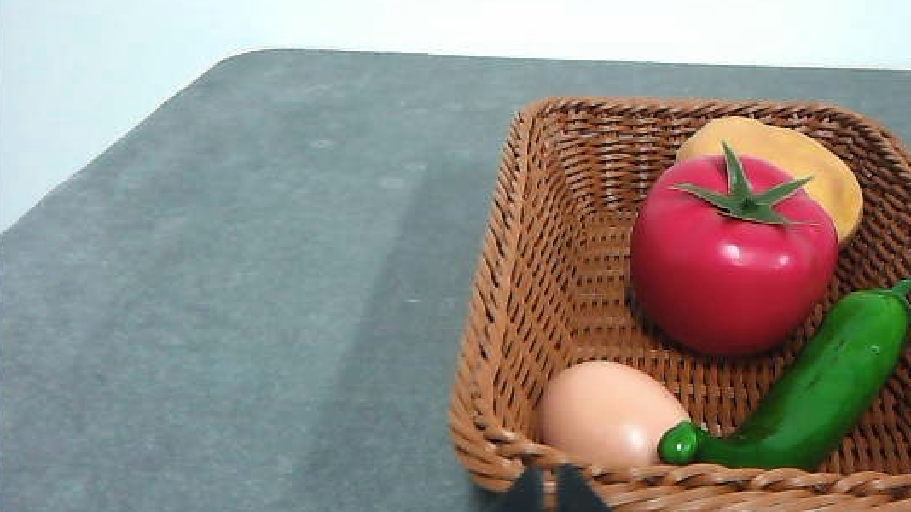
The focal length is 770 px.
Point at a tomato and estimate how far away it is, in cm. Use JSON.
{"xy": [729, 284], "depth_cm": 28.6}
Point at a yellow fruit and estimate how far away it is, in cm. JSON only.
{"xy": [789, 149], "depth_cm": 37.0}
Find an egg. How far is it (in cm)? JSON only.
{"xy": [603, 412], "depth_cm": 24.5}
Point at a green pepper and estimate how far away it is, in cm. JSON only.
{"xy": [816, 403], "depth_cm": 27.0}
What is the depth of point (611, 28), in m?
0.708
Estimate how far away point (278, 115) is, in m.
0.581
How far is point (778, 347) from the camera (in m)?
0.338
